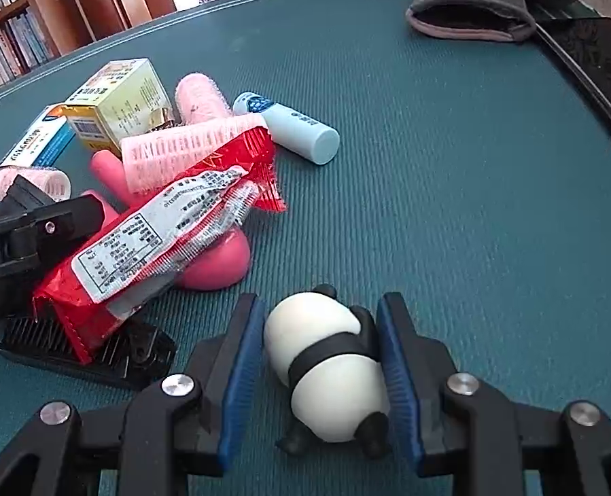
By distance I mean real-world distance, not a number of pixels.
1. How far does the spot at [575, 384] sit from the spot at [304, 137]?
153 millimetres
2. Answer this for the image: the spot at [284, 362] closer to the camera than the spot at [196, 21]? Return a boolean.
true
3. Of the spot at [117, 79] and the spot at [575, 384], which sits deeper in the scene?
the spot at [117, 79]
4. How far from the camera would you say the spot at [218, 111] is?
212 millimetres
